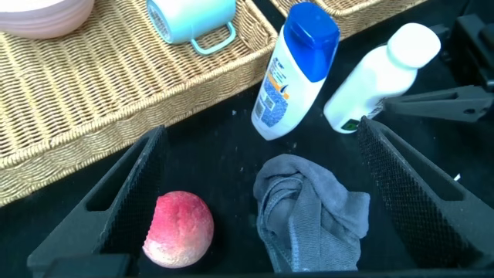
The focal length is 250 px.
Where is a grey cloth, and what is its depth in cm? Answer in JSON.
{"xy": [312, 222], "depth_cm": 22.2}
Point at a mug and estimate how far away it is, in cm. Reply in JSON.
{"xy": [184, 18], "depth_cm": 30.5}
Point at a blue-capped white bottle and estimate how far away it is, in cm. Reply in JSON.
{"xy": [302, 57], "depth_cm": 19.7}
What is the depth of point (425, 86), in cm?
40.7
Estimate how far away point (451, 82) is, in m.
0.42
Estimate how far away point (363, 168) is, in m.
0.33
